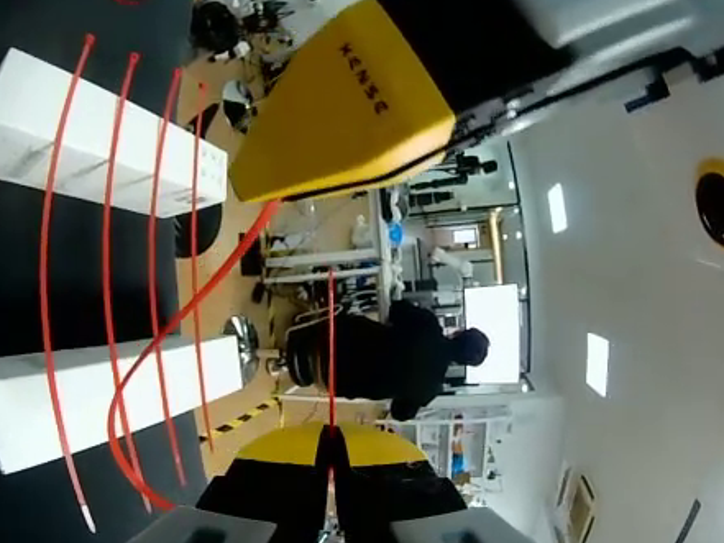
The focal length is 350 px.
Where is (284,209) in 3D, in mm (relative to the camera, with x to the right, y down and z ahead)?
(-527, -431, 2317)

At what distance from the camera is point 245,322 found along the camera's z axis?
174.4cm

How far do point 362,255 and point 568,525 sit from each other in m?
4.01

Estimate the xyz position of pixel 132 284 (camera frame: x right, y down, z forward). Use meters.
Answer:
(-0.266, 0.015, 0.339)

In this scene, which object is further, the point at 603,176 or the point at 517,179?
the point at 517,179

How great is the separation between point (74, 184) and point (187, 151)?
0.396 ft

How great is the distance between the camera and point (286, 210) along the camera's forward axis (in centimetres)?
233.6

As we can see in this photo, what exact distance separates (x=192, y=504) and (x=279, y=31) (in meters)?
3.02

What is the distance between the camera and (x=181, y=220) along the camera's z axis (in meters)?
0.87

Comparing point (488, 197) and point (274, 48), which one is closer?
point (274, 48)

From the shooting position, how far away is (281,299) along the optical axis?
7.174 feet

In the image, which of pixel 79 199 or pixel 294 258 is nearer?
pixel 79 199

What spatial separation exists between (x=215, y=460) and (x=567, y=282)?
4166mm

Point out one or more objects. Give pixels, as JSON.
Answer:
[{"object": "zip tie", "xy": [332, 366]}]

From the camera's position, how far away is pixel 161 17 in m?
0.35

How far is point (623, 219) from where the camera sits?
90.06 inches

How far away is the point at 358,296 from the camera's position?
9.750 ft

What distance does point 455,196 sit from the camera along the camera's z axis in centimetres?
561.9
